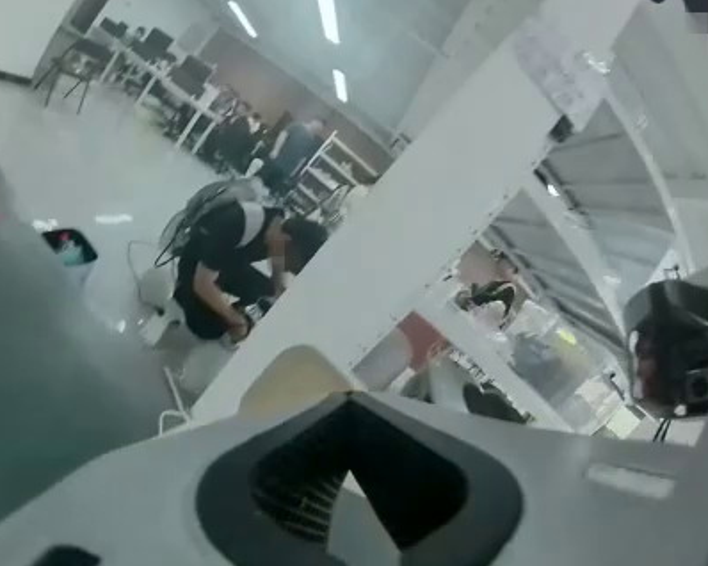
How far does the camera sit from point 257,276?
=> It's roughly 1371 millimetres from the lens.
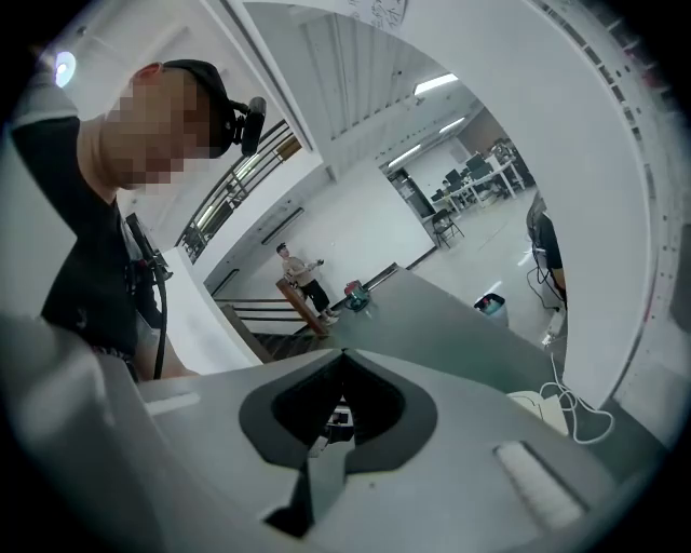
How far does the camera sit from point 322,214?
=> It's roughly 3702 millimetres from the lens.
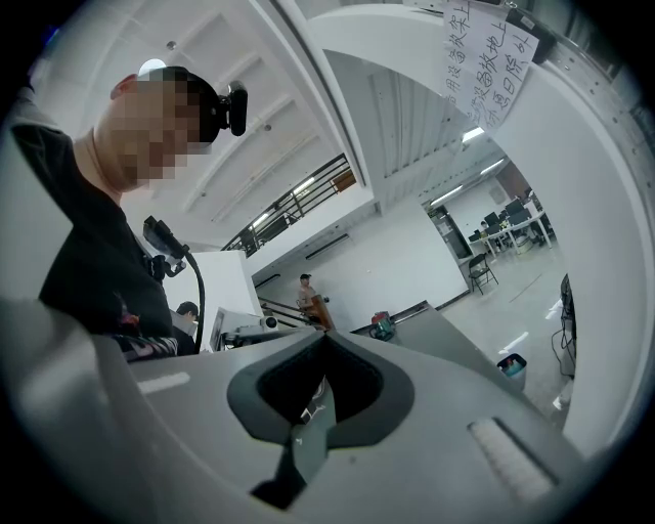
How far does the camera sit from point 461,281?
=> It's roughly 2972 millimetres from the lens.
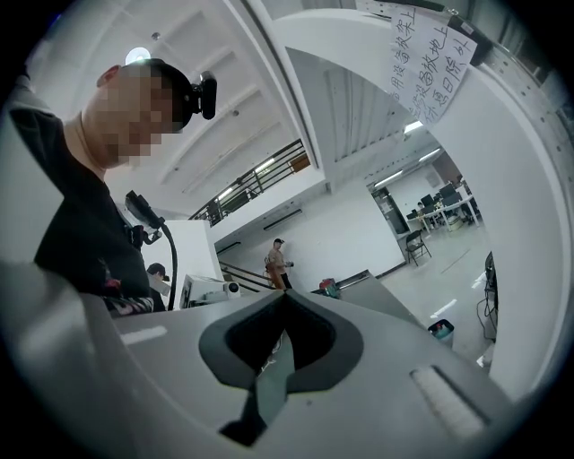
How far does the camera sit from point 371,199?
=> It's roughly 3515 millimetres from the lens.
